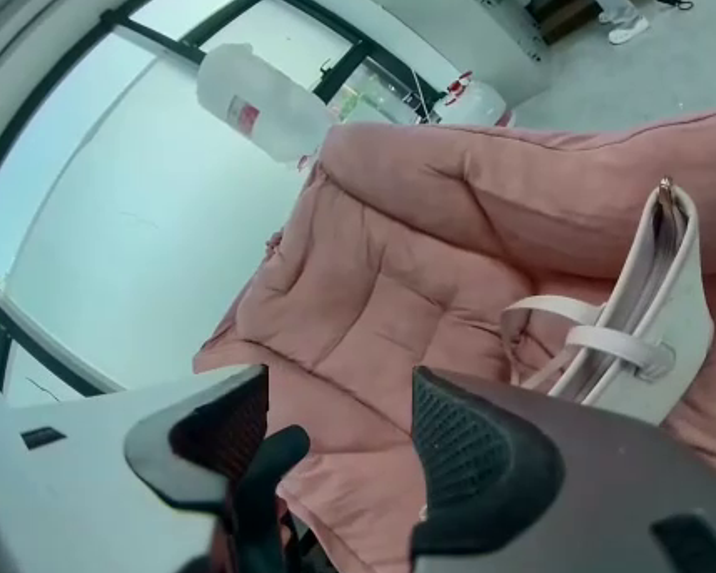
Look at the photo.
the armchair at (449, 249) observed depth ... 46.2 centimeters
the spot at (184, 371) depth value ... 109.1 centimeters
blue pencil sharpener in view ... No
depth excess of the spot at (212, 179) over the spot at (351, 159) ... 60.7 centimeters
